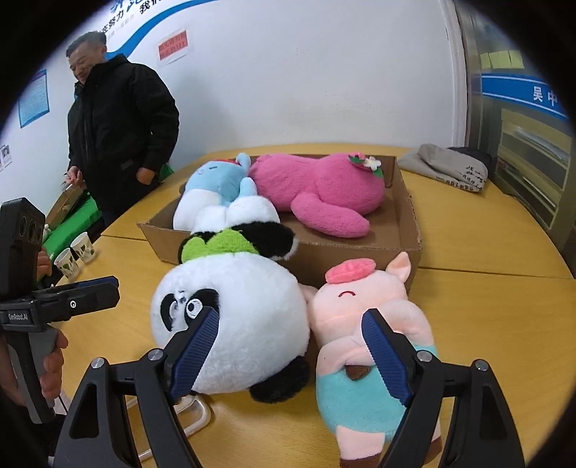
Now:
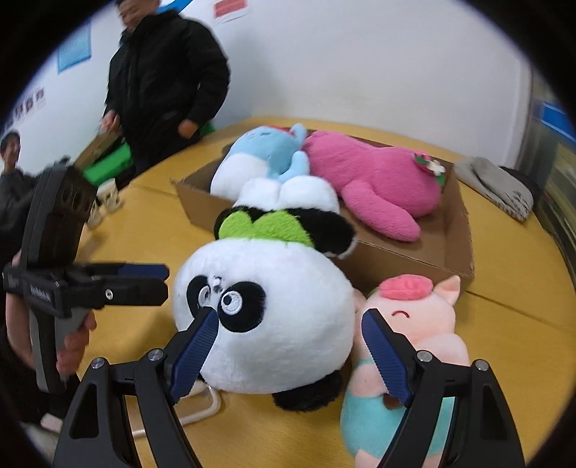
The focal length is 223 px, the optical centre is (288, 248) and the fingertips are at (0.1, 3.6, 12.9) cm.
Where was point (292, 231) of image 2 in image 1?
[238, 243]
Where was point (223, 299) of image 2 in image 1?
[187, 307]
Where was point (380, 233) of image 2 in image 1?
[331, 235]
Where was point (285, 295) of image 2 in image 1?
[234, 292]
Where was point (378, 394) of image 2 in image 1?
[339, 367]
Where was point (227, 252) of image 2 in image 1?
[187, 269]
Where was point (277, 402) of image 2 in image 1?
[254, 396]
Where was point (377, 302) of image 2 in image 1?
[327, 289]
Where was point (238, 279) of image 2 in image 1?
[197, 289]
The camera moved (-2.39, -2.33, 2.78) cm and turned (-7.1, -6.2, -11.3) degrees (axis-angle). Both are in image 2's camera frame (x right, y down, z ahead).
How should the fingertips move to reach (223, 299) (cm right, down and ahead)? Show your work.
Same point in image 1: (187, 307)
Lens distortion: significant, but it mostly cancels in the depth
Without the rotation = (187, 307) rotated by (7.1, 6.2, 11.3) degrees = (210, 259)
Disparity in y = 259 - 299 = -40 px
Pixels from centre = 259 - 248 = 11 px
Depth = (focal length · move down - pixels from centre · move ahead) / disparity = (223 · (-2.33) - 11 · 2.78) / (-40) = (-519.59 - 30.58) / (-40) = -550.17 / (-40) = 13.8 cm
Right of the camera ≈ -4.2 cm
Down from the camera ≈ 3.3 cm
From the fingertips = (right, down, depth) - fingertips = (-4.2, 3.3, 13.8) - (0.1, 3.6, 12.9) = (-4.3, -0.3, 0.9) cm
Between the fingers? maybe
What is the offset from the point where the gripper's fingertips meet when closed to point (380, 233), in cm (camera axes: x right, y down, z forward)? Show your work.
Same point in image 1: (331, 235)
Lens distortion: too large to triangulate
Depth by eye ≈ 33.9 cm
Right of the camera ≈ 14.9 cm
Down from the camera ≈ -2.4 cm
From the fingertips = (right, down, depth) - fingertips = (14.9, -2.4, 33.9) - (0.1, 3.6, 12.9) = (14.8, -6.0, 21.0) cm
Between the fingers? no
